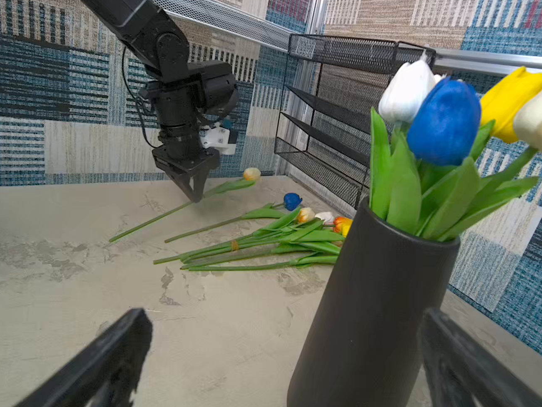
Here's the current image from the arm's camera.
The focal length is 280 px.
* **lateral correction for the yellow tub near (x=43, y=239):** Can't see any yellow tub.
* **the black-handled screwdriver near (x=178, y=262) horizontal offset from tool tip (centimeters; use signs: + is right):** Can't see any black-handled screwdriver.
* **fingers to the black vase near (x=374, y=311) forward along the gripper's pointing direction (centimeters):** 7.0
